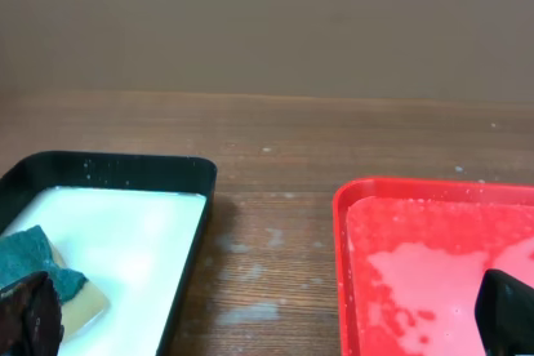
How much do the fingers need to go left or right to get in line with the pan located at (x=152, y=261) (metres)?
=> left 0.091 m
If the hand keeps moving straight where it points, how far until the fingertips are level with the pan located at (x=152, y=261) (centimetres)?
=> 18.4 cm
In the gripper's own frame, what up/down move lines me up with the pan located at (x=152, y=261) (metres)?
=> down 0.153 m
